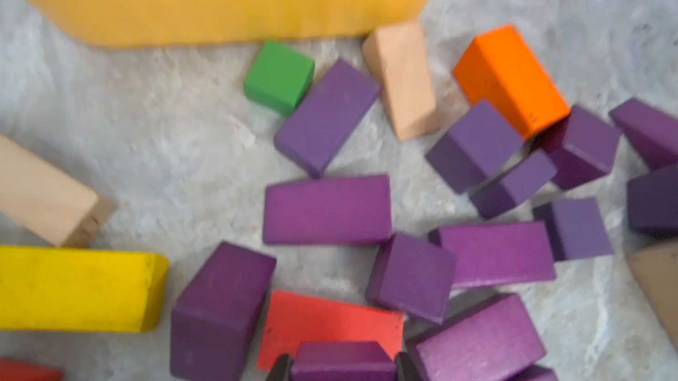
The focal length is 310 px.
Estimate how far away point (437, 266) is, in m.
0.131
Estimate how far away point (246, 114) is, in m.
0.169
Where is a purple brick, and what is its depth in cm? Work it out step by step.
Location: (218, 306)
Endpoints: (176, 301), (254, 326)
Span in pixels = sqrt((254 - 176)^2 + (326 - 301)^2) = 82 px
True span ≈ 3.0 cm
Distance from the camera = focal length * true span / span in pixels = 310 * 3.0 / 82 = 11.3 cm
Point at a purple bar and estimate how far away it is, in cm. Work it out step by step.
Location: (327, 212)
Endpoints: (264, 216), (390, 208)
Span in pixels = sqrt((390 - 264)^2 + (216 - 208)^2) = 126 px
True span ≈ 6.2 cm
Distance from the camera = focal length * true span / span in pixels = 310 * 6.2 / 126 = 15.3 cm
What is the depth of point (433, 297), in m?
0.128
